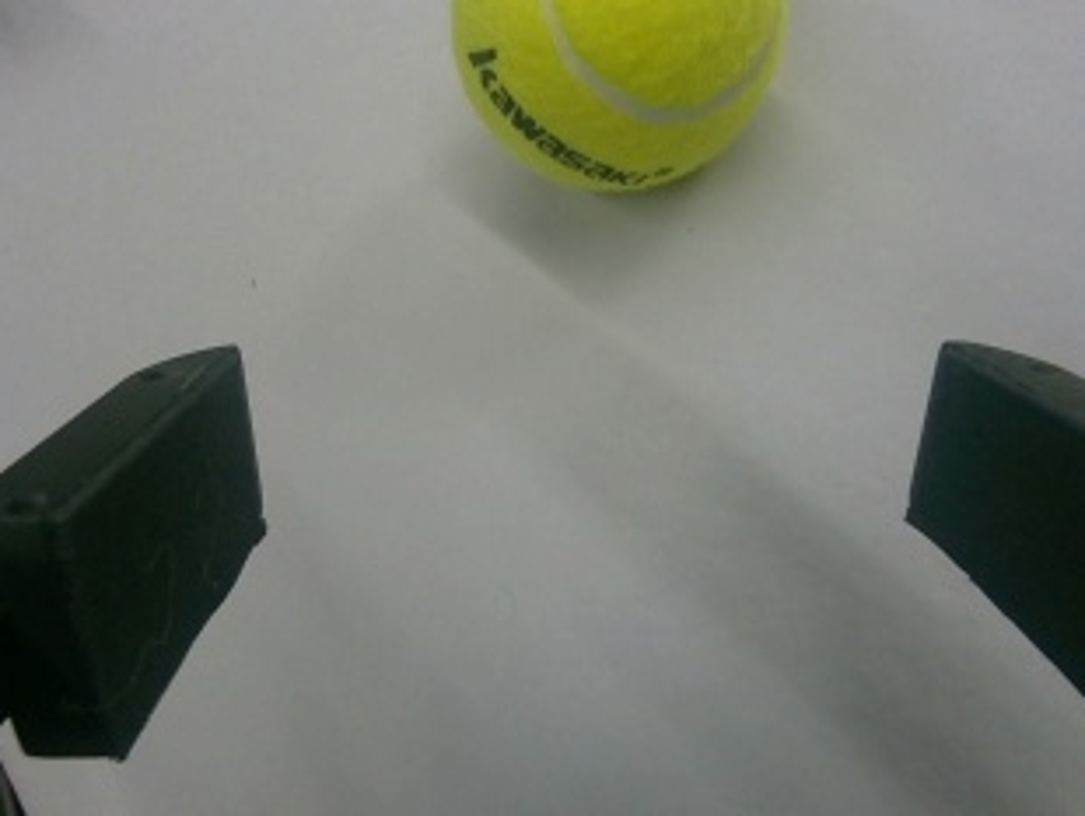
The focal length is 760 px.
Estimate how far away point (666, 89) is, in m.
0.132
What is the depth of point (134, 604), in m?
0.070
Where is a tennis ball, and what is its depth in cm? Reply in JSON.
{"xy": [617, 64], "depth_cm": 12.9}
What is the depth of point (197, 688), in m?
0.155
